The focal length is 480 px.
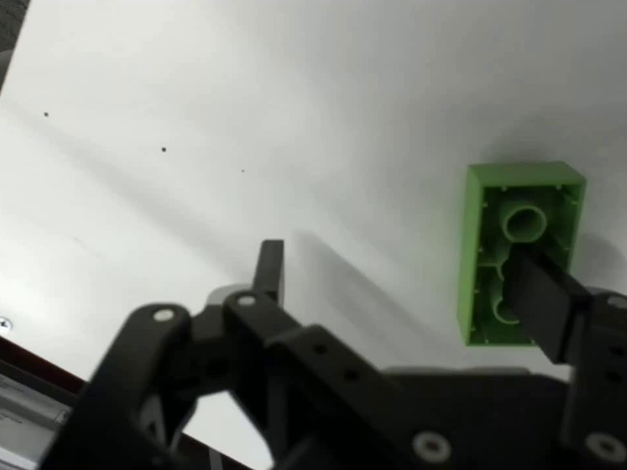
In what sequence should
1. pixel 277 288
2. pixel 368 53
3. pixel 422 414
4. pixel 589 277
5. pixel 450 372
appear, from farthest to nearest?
pixel 589 277 → pixel 368 53 → pixel 277 288 → pixel 450 372 → pixel 422 414

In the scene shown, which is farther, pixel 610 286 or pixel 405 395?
pixel 610 286

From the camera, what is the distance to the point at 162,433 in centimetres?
9.0

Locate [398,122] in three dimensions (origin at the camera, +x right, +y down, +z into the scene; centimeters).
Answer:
(3.1, -4.0, 17.2)

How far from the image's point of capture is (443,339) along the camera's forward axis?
0.686 feet

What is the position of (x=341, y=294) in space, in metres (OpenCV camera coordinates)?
(0.012, 0.025, 0.203)

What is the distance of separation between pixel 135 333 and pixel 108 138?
10.8cm

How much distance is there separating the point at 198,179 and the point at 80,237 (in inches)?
2.38

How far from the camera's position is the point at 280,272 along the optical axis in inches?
5.46

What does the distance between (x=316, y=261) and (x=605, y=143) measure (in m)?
0.114

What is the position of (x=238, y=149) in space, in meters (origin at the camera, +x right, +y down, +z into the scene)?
(-0.029, -0.033, 0.181)

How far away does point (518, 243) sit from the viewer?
0.520 feet

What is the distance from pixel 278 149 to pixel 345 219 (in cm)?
3.7

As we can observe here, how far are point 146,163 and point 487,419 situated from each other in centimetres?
15.3

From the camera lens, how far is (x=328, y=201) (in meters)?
0.187

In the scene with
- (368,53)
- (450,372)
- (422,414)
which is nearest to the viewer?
(422,414)

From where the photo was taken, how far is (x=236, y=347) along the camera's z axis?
0.368 feet

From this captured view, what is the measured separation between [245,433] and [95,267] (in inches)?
4.23

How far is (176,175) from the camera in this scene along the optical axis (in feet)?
0.615

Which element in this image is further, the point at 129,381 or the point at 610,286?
the point at 610,286

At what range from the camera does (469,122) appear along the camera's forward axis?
0.560ft

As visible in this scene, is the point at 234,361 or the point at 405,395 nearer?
the point at 405,395

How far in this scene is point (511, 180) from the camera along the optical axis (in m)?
0.149
